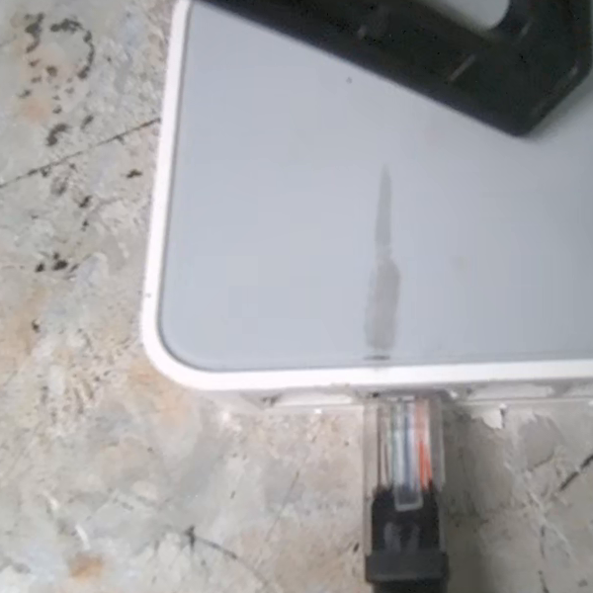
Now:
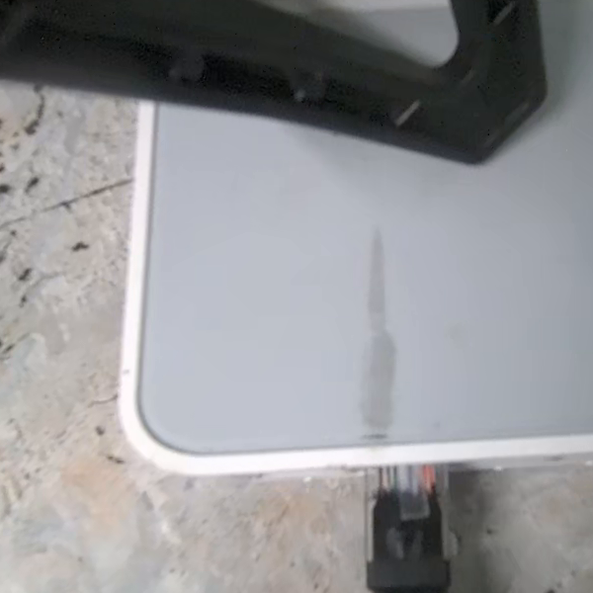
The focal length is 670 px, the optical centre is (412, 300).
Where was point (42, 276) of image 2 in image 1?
[100, 202]
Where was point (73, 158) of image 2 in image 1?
[123, 96]
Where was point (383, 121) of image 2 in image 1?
moved
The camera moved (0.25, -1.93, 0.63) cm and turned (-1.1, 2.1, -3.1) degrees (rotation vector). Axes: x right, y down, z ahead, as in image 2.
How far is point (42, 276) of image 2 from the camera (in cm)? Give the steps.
Same point in image 1: (100, 202)
Lens distortion: small
Without the rotation = (100, 202) rotated by (1.1, -2.1, 3.1) degrees = (75, 169)
Disparity in y = 169 - 276 = -107 px
Pixels from centre = 169 - 300 = -131 px
Depth = (focal length × move down - pixels from centre × move ahead) / disparity = (670 × (-1.93) - (-131) × 0.63) / (-107) = (-1293.1 - (-82.53)) / (-107) = -1210.57 / (-107) = 11.3 cm
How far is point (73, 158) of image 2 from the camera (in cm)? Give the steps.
Same point in image 1: (123, 96)
Lens distortion: small, but non-square pixels can throw off triangulation
Estimated depth ≈ 12.4 cm
